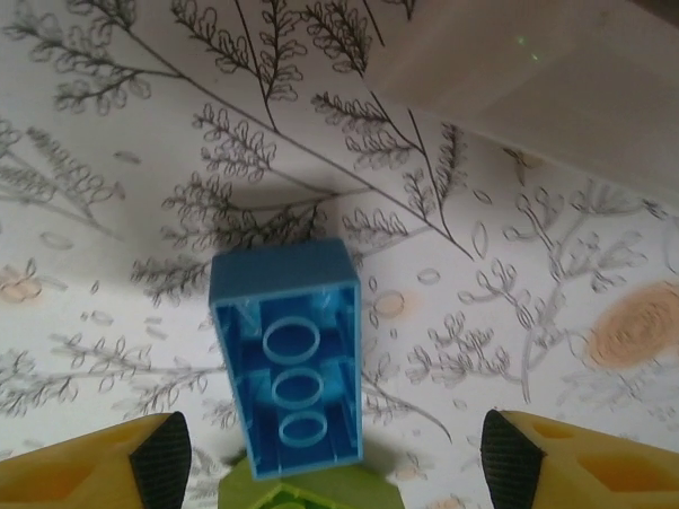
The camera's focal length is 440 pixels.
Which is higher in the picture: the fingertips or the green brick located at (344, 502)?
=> the fingertips
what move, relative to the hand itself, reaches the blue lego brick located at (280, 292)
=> 12 millimetres left, 28 millimetres up, 11 millimetres forward
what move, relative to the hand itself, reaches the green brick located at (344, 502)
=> 4 millimetres right, 58 millimetres down, 26 millimetres forward
